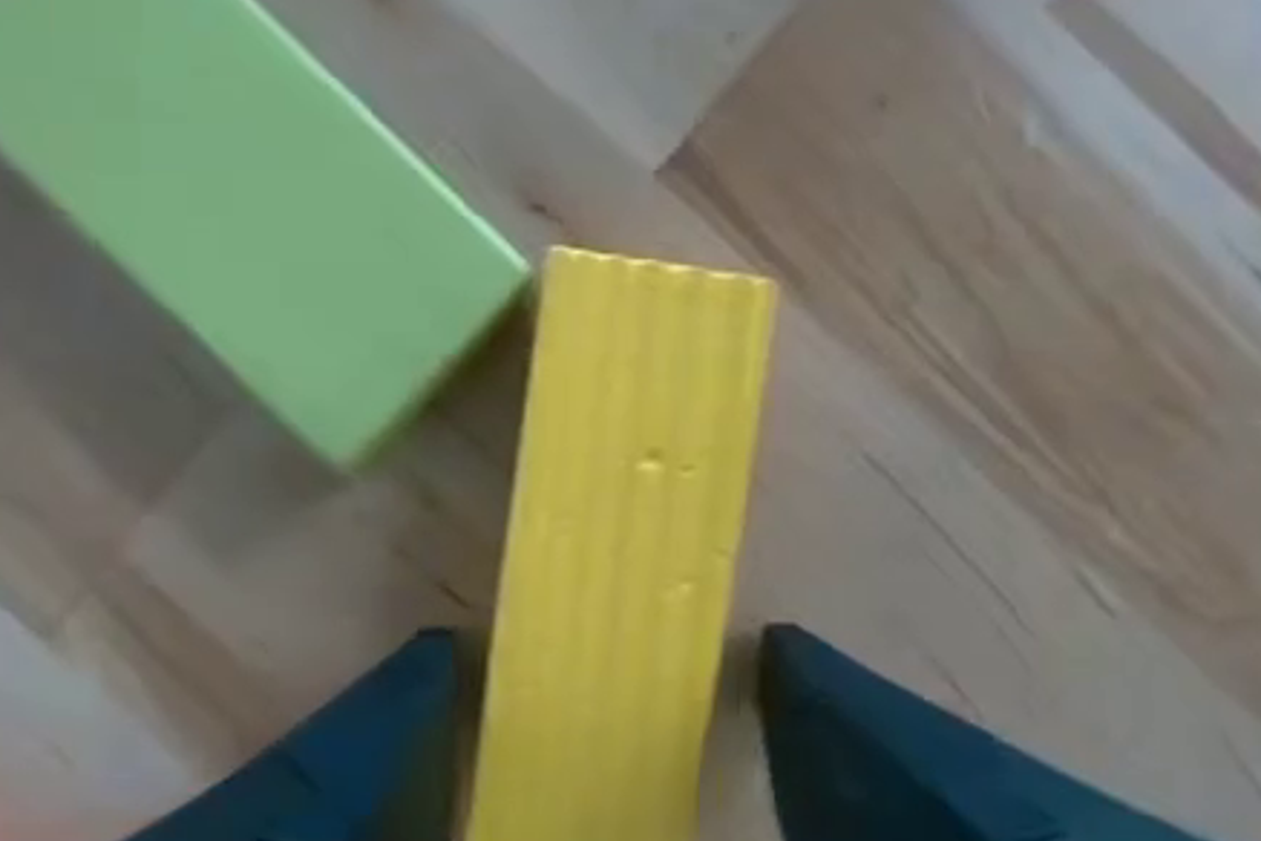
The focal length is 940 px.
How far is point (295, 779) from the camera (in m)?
0.07
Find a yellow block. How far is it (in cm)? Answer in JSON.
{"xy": [654, 341], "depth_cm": 9.6}
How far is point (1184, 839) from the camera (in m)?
0.06
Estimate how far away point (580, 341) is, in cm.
9.5
